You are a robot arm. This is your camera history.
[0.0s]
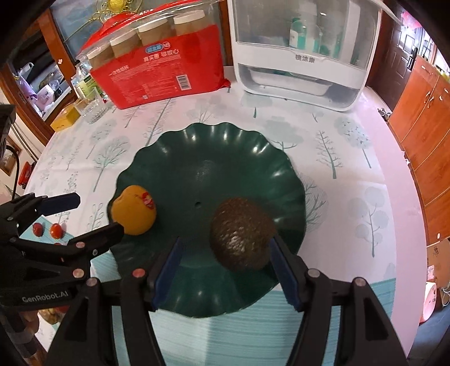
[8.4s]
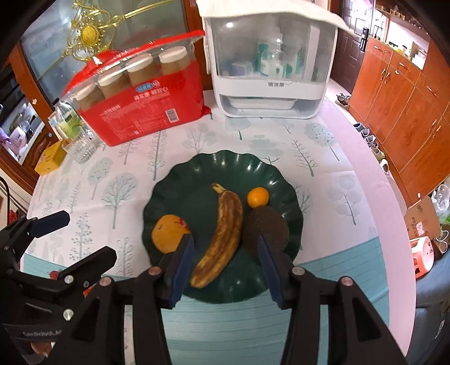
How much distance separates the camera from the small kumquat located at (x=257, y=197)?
24.4 centimeters
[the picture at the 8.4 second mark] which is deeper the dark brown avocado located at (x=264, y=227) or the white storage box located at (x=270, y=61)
the white storage box
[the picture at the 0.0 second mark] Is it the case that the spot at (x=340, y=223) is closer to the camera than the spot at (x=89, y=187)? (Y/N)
Y
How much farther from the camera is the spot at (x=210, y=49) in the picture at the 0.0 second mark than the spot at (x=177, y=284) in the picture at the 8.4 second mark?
16.1 centimeters
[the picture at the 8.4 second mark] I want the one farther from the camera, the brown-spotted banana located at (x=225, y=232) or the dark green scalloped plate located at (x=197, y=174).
the dark green scalloped plate
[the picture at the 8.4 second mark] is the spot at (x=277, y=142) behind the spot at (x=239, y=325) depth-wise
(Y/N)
Y
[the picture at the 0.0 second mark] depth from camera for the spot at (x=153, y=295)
6.4 centimeters
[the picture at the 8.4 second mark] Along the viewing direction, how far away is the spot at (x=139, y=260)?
24.0 centimeters
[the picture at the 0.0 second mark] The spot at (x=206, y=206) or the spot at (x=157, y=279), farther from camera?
the spot at (x=206, y=206)
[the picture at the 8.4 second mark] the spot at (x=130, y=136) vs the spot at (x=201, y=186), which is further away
the spot at (x=130, y=136)
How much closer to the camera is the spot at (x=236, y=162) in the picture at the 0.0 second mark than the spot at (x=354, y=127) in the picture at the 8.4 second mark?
14.1 centimeters
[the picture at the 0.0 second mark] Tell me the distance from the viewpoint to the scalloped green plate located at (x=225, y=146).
22.5 centimeters
